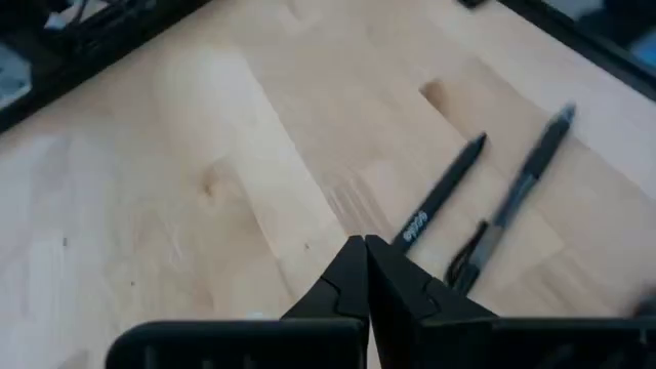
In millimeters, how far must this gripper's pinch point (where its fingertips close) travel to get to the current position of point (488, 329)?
73

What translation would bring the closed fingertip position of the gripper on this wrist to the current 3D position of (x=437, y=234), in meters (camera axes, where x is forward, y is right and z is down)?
(0.068, 0.047, 0.006)

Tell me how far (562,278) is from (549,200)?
3.9 centimetres

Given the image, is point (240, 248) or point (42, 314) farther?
point (42, 314)

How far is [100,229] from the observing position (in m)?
0.25

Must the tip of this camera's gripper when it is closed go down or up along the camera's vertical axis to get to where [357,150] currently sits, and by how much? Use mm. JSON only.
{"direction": "up", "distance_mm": 43}

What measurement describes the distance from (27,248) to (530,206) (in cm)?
36.4

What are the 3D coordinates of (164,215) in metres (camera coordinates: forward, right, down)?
(0.238, -0.120, 0.020)

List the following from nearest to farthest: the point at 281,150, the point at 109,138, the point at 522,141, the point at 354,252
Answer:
the point at 354,252 → the point at 522,141 → the point at 281,150 → the point at 109,138

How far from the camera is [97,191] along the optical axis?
0.885 feet

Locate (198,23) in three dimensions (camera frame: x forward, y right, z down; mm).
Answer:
(328, -132, -164)

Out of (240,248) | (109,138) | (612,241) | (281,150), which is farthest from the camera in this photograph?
(109,138)

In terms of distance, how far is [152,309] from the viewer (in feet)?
0.69

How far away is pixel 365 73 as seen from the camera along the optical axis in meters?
0.24

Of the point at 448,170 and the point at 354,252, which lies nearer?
the point at 354,252

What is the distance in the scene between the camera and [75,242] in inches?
9.96

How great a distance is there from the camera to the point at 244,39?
295mm

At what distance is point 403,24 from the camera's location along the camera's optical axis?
0.809ft

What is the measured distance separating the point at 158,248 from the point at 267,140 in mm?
106

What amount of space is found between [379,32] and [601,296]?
21.3cm

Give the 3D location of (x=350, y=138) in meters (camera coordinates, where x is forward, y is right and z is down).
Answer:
(0.218, 0.013, -0.032)

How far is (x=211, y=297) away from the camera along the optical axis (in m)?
0.20

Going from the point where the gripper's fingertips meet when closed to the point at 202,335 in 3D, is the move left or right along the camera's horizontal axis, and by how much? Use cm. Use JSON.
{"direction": "left", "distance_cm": 2.4}

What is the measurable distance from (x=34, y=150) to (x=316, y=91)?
290 millimetres

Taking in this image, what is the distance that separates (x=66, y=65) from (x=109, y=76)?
0.05 metres

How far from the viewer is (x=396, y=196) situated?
0.19 m
